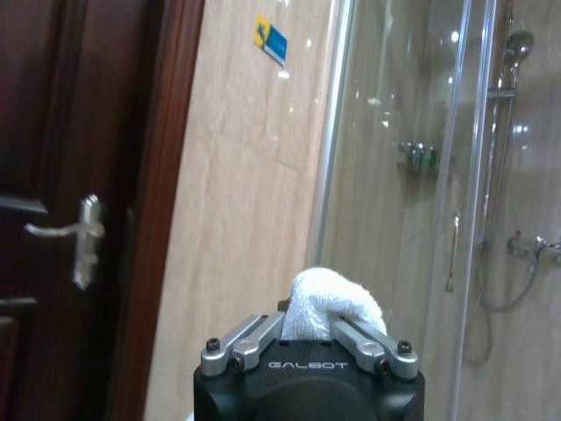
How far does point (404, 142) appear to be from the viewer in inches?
33.01

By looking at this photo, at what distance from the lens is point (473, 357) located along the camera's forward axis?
4.363ft

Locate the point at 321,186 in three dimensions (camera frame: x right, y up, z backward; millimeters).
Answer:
(126, 70, -987)

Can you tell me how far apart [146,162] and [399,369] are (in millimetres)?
603

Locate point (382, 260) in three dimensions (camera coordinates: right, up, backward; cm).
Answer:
(28.7, -10.4, -83.6)

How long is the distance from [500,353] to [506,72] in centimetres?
99.6

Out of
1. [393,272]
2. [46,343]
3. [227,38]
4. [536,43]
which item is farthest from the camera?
[536,43]

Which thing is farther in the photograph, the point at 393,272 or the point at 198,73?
the point at 393,272

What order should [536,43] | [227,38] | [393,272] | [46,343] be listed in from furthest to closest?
1. [536,43]
2. [393,272]
3. [227,38]
4. [46,343]

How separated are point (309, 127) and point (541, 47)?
3.953 ft

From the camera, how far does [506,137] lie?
1.35 metres

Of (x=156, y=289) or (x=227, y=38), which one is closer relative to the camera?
(x=156, y=289)

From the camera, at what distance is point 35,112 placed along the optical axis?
537 millimetres

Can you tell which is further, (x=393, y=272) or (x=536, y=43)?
(x=536, y=43)

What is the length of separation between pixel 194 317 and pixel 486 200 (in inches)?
53.10

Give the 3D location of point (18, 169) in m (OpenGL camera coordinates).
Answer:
(-0.497, 0.061, -0.528)

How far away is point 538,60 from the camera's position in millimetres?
1306

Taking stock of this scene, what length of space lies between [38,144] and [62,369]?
1.156 ft

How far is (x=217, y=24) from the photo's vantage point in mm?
684

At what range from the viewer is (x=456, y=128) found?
75.7 cm

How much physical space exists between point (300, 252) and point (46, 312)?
2.179ft

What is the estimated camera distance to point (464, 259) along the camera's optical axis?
0.72m

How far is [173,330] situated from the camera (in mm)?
661
